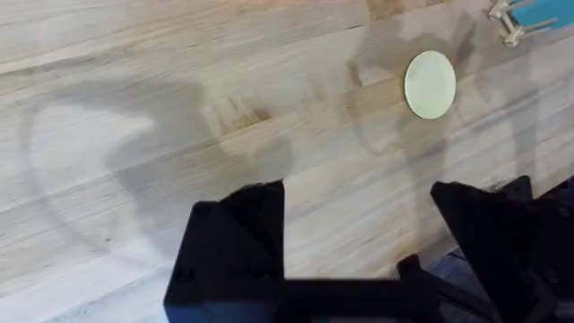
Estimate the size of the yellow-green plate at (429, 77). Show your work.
Physical size ≈ 11.4 cm
Edges: (430, 51), (430, 118)
Size in pixels = 118 - 51 = 67 px
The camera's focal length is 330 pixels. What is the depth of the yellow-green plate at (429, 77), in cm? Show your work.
Distance = focal length × physical size / size in pixels = 330 × 11.4 / 67 = 56.1 cm
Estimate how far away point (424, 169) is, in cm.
58.6
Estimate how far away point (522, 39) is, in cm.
64.9
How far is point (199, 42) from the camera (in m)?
0.42
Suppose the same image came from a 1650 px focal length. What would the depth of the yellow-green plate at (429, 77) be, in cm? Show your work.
Distance = focal length × physical size / size in pixels = 1650 × 11.4 / 67 = 280.7 cm
